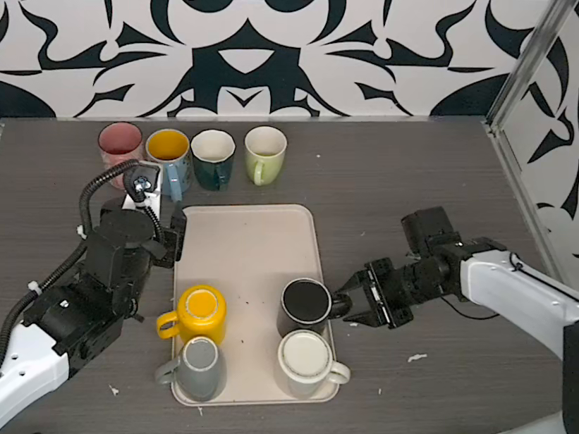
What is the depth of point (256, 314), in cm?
93.1
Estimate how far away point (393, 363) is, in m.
0.880
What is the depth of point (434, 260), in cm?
68.5
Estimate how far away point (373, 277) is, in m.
0.798
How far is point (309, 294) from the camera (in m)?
0.855
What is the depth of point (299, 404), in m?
0.832
